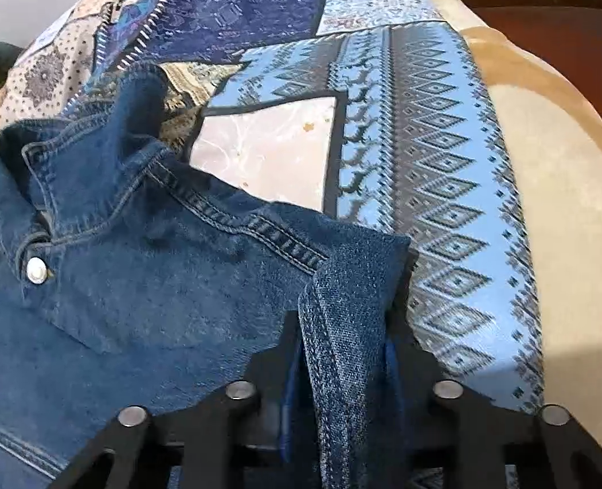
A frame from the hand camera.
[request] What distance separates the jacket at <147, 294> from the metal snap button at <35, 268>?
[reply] 4.4 in
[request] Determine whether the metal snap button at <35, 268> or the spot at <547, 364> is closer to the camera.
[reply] The spot at <547, 364>
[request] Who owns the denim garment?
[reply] Can't tell from the photo.
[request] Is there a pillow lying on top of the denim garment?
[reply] No, there is no pillow on top of it.
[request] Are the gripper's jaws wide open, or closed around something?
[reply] They look closed around a fold of the denim.
